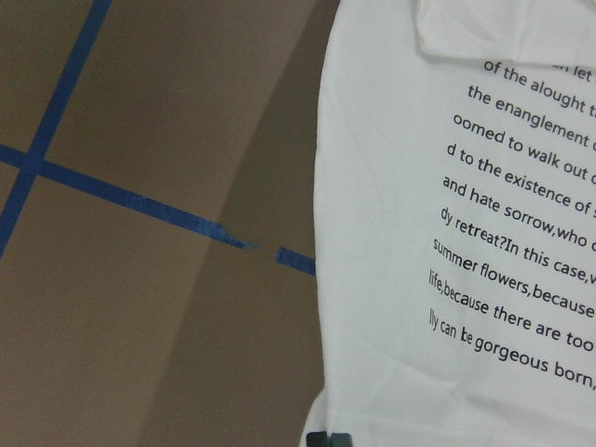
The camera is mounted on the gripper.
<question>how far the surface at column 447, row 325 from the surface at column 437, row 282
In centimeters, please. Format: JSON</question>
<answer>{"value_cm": 2.6}</answer>
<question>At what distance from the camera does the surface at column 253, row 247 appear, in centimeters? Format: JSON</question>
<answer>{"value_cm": 28.9}</answer>
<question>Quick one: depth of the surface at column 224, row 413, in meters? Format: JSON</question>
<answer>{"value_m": 0.281}</answer>
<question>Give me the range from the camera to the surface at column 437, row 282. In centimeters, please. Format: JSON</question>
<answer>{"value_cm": 26.5}</answer>
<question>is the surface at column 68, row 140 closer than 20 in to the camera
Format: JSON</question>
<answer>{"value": true}</answer>
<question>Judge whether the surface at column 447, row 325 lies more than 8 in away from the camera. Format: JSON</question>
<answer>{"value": true}</answer>
